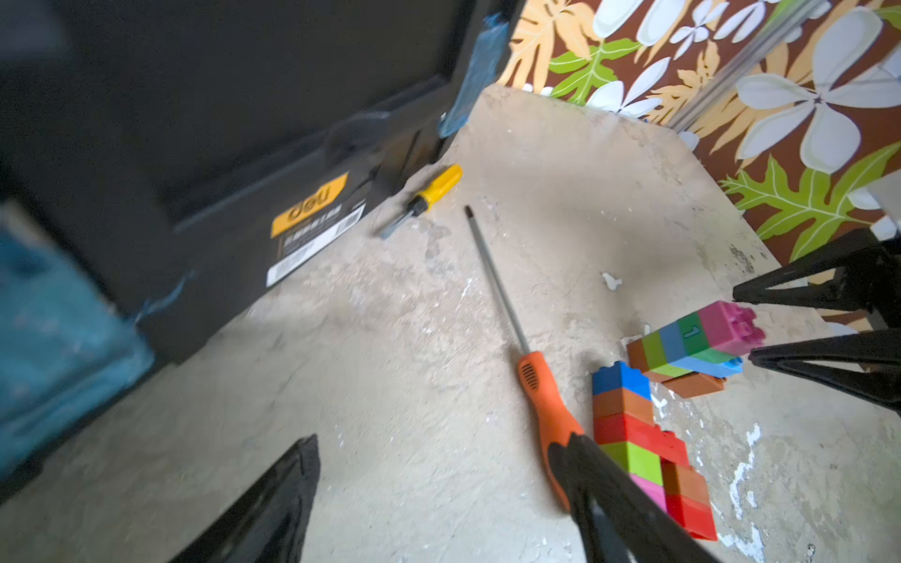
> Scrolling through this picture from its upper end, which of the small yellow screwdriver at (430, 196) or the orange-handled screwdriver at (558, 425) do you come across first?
the small yellow screwdriver
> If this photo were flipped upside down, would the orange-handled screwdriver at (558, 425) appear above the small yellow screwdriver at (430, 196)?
yes
